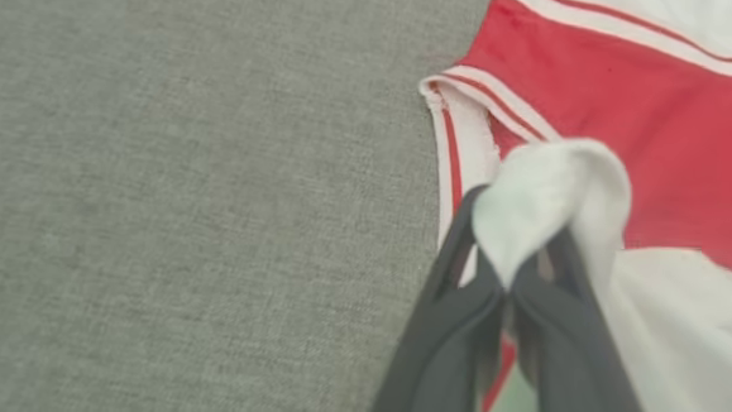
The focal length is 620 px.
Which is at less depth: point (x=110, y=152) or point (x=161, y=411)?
point (x=161, y=411)

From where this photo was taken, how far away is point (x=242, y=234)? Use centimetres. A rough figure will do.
21

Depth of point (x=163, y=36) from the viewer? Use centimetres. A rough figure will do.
25

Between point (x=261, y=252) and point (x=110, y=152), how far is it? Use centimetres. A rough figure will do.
6

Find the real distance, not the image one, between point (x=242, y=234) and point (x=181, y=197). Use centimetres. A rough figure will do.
2

